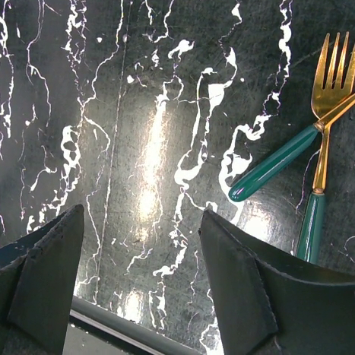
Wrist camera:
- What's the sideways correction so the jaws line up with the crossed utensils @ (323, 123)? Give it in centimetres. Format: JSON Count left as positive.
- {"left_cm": -13.3}
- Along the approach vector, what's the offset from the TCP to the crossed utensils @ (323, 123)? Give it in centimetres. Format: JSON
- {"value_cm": 8.4}
